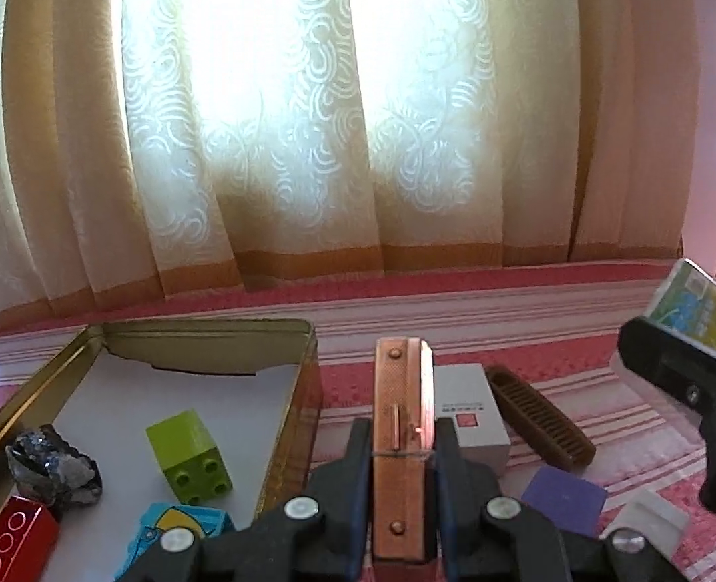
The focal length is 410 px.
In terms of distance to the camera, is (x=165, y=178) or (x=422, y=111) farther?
(x=422, y=111)

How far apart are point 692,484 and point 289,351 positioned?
0.275m

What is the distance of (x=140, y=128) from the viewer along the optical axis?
0.338 metres

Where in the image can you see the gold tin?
(308,378)

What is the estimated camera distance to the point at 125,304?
42.5cm

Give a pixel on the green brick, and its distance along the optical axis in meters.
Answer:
[191,455], 0.173 meters

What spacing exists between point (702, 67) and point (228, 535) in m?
0.849

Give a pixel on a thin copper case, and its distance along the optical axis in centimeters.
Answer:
[403, 452], 9.8 centimeters

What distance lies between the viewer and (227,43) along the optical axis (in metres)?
0.360

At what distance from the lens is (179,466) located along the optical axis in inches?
6.61

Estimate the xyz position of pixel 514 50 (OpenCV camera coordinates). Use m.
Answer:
(0.173, -0.289, 0.395)

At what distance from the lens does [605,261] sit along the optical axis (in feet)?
1.648

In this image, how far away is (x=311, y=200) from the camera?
0.418 metres

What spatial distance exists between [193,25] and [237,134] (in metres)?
0.141

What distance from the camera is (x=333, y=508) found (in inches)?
3.03

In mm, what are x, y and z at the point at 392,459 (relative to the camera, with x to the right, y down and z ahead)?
(8, 42, 96)

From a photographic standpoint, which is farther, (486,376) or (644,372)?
(486,376)

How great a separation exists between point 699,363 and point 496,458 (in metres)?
0.128

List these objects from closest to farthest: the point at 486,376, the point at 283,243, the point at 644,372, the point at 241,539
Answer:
the point at 241,539 < the point at 644,372 < the point at 486,376 < the point at 283,243

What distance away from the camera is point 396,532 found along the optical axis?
0.277ft
